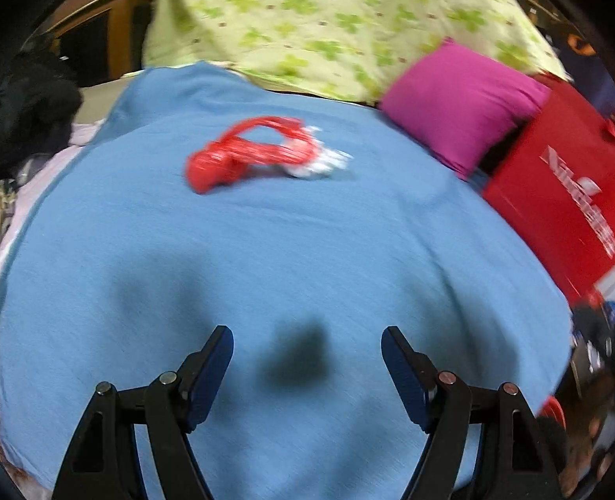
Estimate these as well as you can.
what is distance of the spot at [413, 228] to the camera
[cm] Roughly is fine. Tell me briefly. Maybe 24 centimeters.
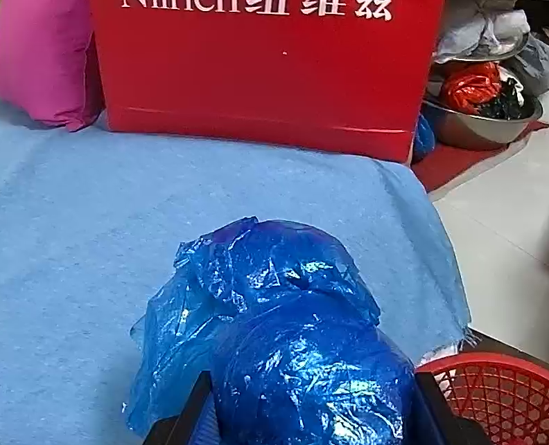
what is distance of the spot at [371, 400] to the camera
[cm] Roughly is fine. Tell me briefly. Maybe 9 centimeters.
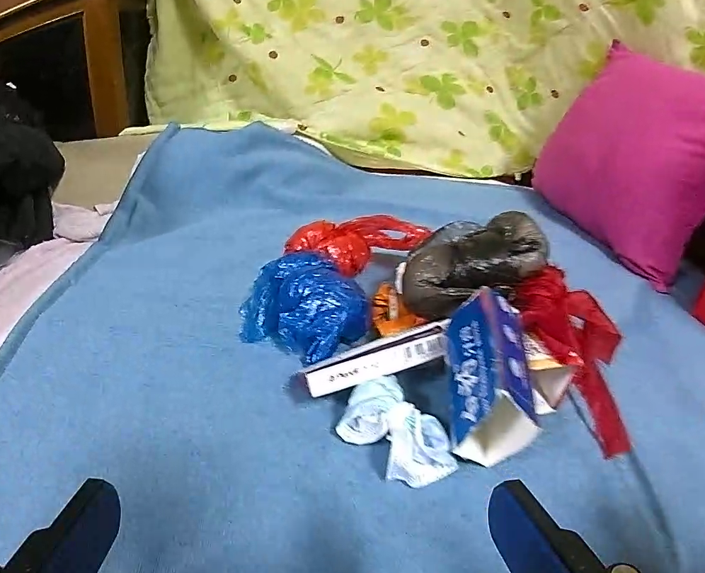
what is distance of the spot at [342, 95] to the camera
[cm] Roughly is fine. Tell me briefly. Maybe 85 centimeters.
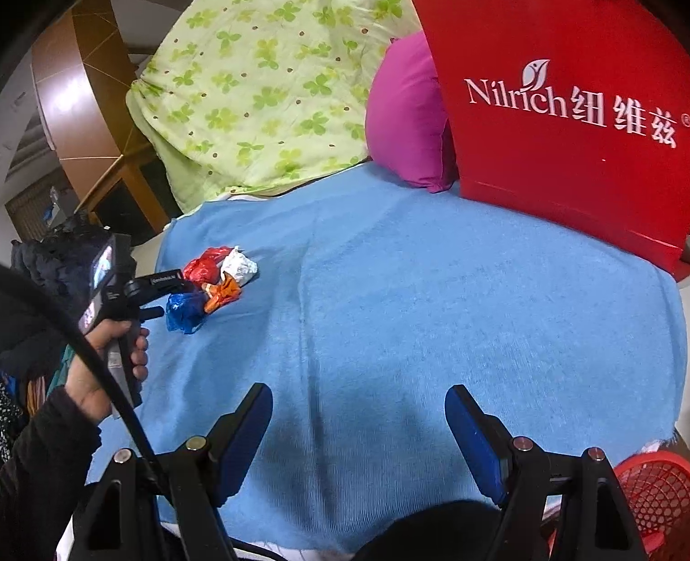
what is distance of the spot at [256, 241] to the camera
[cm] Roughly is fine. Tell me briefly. Maybe 55 centimeters.
